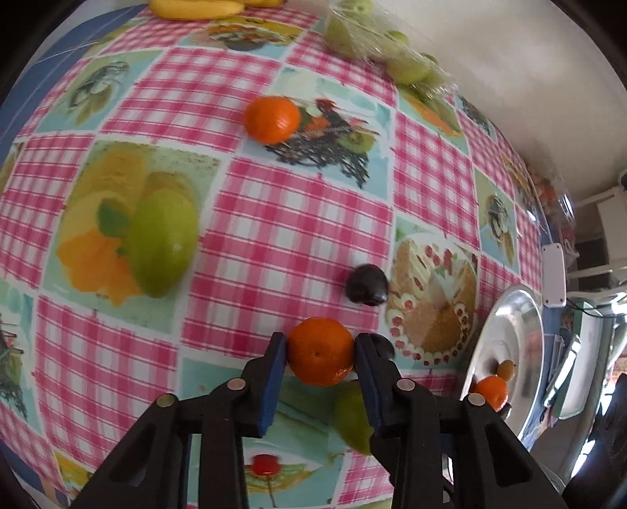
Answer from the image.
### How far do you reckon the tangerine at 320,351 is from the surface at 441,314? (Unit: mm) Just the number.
125

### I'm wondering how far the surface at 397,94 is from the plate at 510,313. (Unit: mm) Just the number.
288

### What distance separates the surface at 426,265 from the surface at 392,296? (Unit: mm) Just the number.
44

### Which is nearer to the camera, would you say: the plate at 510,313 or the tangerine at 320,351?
tangerine

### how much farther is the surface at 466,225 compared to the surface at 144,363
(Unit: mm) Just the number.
105

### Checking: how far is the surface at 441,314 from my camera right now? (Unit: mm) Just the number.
182

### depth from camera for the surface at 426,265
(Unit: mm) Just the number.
181

